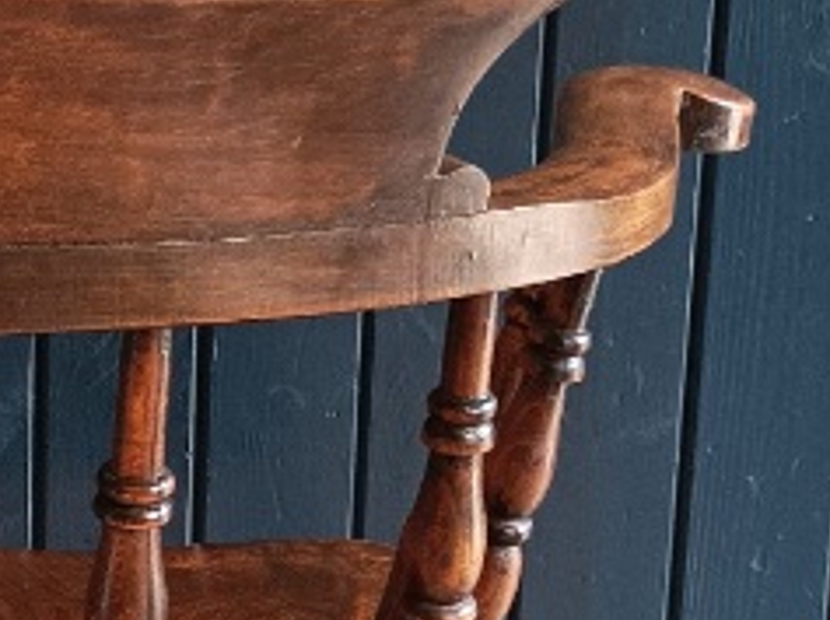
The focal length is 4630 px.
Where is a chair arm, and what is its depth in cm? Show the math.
Location: (628, 134)
Opposite edges: (492, 194), (740, 89)
Size in pixels = √((740 - 492)² + (194 - 89)²) = 269 px
True size ≈ 12.0 cm
Distance = focal length · true size / size in pixels = 4630 · 12.0 / 269 = 206.5 cm
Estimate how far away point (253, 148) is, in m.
1.84
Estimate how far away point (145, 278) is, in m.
1.85
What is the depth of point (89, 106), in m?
1.82
